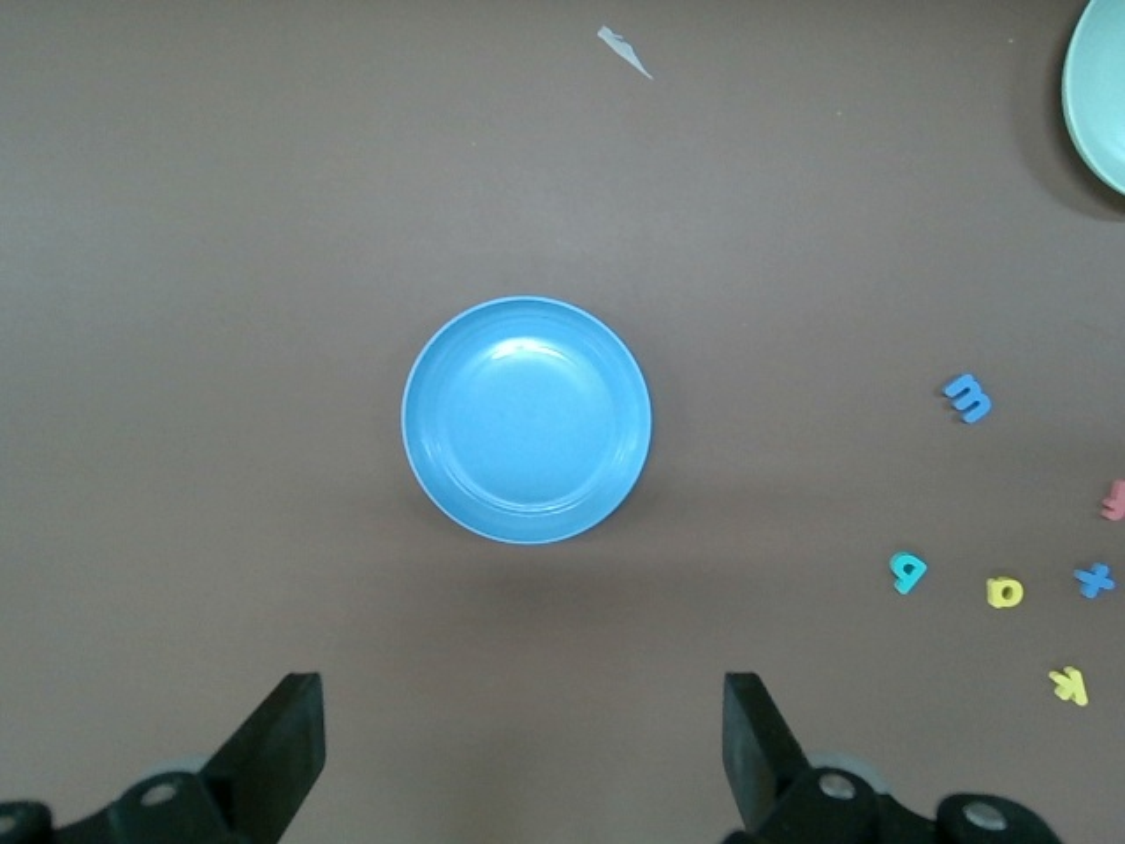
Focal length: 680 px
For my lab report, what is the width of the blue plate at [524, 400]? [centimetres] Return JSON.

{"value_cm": 20}

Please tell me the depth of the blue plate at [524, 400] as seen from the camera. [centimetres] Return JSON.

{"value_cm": 56}

